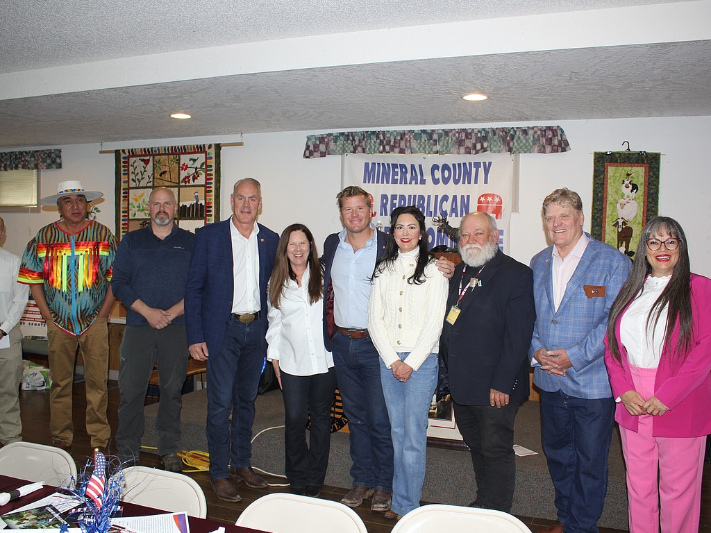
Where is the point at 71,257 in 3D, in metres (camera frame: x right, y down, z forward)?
(-2.07, -0.06, 4.33)

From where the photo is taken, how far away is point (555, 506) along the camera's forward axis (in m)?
3.19

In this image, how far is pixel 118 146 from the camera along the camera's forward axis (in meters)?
7.09

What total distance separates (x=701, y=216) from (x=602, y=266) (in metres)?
2.91

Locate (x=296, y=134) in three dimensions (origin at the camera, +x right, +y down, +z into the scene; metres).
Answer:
(-0.63, -1.41, 6.29)

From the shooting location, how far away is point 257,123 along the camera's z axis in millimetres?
5886

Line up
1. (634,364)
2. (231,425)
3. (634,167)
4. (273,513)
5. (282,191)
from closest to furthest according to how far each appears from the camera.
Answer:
(273,513), (634,364), (231,425), (634,167), (282,191)

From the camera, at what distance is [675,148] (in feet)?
16.7

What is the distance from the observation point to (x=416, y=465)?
307 centimetres

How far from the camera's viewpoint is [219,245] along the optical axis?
3.60 m

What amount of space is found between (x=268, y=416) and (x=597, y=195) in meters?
3.47

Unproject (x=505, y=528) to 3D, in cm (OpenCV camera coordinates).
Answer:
(46, 80, 178)

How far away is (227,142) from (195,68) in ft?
7.91

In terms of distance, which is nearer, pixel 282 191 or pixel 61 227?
pixel 61 227

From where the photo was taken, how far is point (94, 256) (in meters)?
4.36

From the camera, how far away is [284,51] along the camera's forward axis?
391cm

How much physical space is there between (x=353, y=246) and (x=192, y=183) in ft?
12.9

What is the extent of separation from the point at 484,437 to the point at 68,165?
6521 millimetres

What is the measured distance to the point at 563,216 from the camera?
9.35 feet

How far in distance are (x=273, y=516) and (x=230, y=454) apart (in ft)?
6.70

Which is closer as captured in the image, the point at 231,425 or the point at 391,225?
the point at 391,225

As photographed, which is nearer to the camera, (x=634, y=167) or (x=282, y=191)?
(x=634, y=167)

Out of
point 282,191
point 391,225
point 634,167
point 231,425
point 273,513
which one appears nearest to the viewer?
point 273,513
